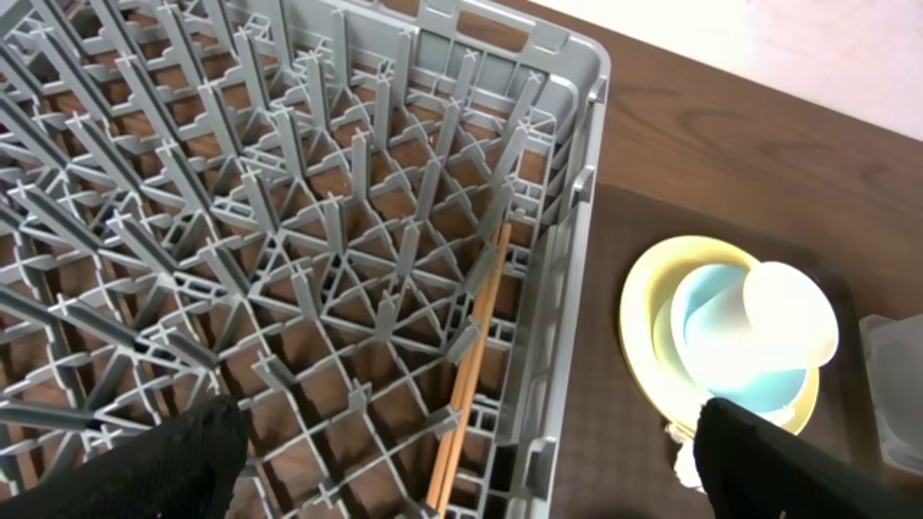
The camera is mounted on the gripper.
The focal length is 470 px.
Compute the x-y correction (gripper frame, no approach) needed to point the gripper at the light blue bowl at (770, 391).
Right 9.1 in, then down 6.7 in.

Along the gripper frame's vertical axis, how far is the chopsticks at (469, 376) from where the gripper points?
Down 5.8 in.

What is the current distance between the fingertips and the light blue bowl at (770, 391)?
13.8 in.

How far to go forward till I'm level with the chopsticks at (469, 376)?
7.5 in.

